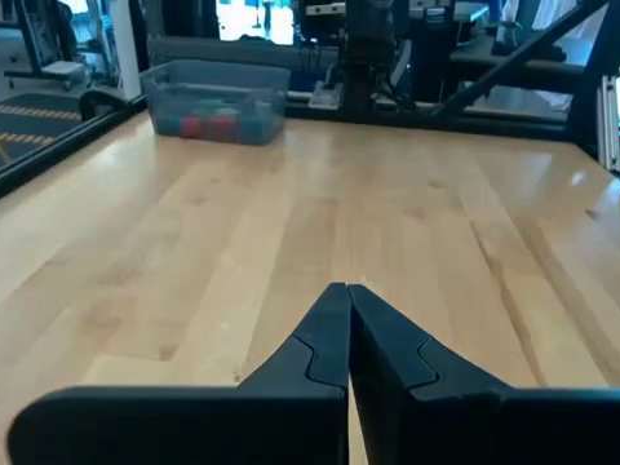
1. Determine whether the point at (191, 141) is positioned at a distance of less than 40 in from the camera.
Yes
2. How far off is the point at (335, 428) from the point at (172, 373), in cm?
24.9 cm
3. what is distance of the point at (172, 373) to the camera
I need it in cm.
25.8 cm
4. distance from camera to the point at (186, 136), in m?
0.610 m
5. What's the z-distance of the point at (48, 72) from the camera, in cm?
391.0 cm
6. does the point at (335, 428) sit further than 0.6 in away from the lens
Yes
